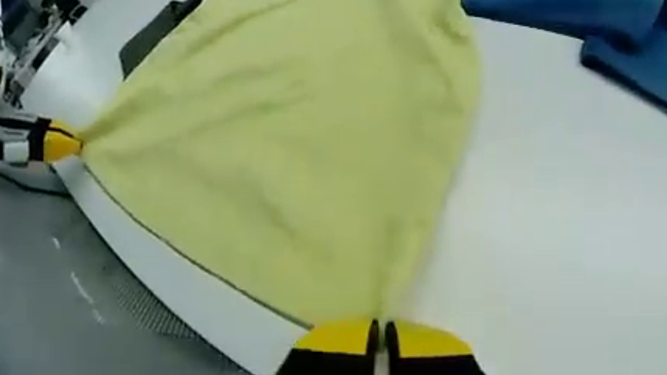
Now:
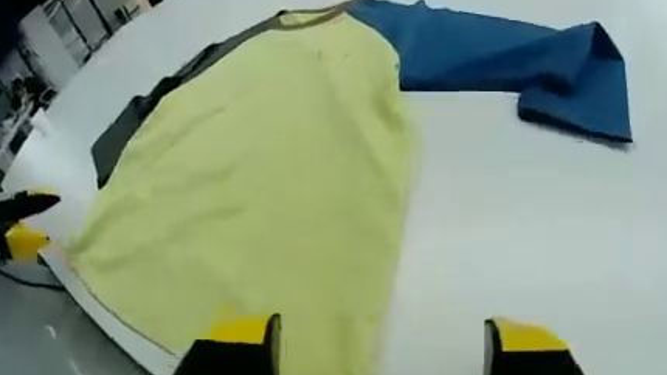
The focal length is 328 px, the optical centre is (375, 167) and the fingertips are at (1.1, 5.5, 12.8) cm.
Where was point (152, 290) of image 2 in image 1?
[172, 188]
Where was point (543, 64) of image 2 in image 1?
[610, 18]
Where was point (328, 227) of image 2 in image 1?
[377, 133]
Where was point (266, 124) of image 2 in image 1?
[315, 28]
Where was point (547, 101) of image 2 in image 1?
[611, 54]
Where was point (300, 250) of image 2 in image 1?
[344, 155]
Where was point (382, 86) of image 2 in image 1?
[444, 4]
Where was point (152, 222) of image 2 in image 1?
[180, 118]
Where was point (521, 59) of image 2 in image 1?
[589, 9]
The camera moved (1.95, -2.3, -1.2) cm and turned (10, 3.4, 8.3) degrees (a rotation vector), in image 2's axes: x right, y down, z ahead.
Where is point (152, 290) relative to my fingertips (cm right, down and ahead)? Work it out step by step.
In image 1: (172, 188)
Lens distortion: too large to triangulate
Depth by eye ≈ 19.7 cm
Right of the camera ≈ -17.2 cm
Down from the camera ≈ 9.5 cm
Offset = (right, down, depth) - fingertips = (-17.2, 9.5, 19.7) - (1.1, 5.5, 12.8) = (-18.3, 4.0, 6.9) cm
Is that point where the fingertips would close? no
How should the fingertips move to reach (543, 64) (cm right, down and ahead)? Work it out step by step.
In image 1: (610, 18)
Lens distortion: too large to triangulate
Depth by eye ≈ 22.5 cm
Right of the camera ≈ 13.2 cm
Down from the camera ≈ -8.1 cm
Offset = (right, down, depth) - fingertips = (13.2, -8.1, 22.5) - (1.1, 5.5, 12.8) = (12.1, -13.6, 9.7) cm
Is that point where the fingertips would close? no
